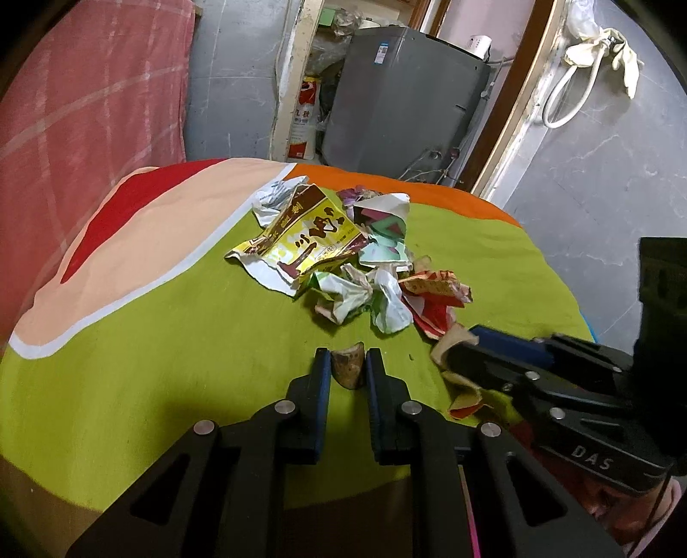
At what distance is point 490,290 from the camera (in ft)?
0.607

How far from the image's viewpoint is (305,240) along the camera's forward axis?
0.510ft

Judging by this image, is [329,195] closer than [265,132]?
Yes

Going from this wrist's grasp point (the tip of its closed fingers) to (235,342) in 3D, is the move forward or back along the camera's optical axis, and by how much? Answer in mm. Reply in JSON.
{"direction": "back", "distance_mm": 21}

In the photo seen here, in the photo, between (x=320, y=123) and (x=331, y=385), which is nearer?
(x=331, y=385)

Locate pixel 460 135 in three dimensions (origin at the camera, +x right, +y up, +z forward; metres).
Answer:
(0.530, 0.707, 0.974)

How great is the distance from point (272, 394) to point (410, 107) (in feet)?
3.621

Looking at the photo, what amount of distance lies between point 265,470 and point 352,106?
127.4 centimetres

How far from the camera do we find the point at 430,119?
0.898 meters

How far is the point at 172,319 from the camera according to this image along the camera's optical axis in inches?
4.03

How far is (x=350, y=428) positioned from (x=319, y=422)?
3.1 cm

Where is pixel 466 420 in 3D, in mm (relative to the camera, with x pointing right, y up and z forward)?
(64, -68, 115)

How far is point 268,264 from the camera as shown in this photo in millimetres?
147

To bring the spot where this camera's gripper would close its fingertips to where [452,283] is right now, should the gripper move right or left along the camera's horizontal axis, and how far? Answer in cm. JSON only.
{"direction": "right", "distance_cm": 5.9}

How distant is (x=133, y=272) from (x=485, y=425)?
17.1 centimetres

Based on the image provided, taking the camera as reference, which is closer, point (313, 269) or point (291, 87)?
point (313, 269)

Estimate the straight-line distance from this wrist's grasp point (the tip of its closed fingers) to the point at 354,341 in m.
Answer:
0.010

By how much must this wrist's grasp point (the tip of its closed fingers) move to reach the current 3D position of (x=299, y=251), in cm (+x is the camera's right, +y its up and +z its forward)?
(-2.7, 5.7, 2.5)

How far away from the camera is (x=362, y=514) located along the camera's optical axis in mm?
71

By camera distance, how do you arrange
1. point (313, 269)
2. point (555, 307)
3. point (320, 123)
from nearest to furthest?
point (313, 269), point (555, 307), point (320, 123)

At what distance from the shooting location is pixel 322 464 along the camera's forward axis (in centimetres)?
8.4

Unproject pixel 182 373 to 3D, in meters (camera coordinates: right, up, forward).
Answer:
(-0.066, -0.034, 0.088)

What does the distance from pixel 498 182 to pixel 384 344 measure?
3.020ft

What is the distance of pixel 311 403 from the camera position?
0.081m

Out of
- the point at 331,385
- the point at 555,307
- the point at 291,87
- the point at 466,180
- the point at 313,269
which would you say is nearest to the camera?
the point at 331,385

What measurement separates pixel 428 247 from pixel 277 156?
20.50 inches

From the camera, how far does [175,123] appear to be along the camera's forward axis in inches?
12.53
